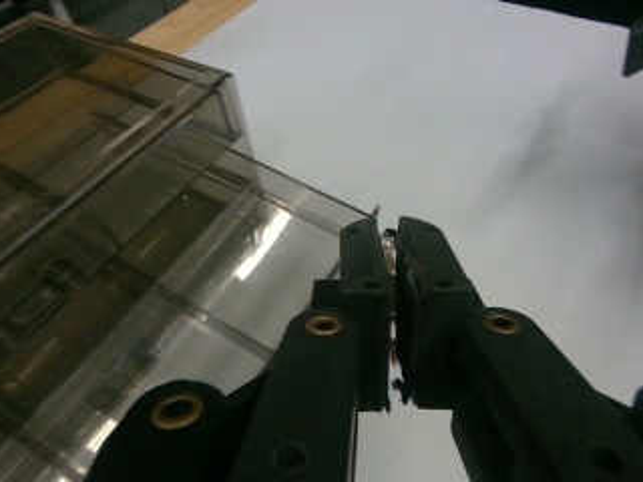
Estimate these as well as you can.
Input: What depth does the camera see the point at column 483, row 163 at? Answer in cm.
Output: It's roughly 29.6 cm from the lens.
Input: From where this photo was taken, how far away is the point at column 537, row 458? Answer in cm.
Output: About 4.8 cm from the camera.
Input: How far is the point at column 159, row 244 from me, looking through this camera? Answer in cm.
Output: I'd estimate 20.0 cm.
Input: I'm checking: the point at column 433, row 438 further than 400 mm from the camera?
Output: no
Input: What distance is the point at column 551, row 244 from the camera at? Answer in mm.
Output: Depth: 253 mm.
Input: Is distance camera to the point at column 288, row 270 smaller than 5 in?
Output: no
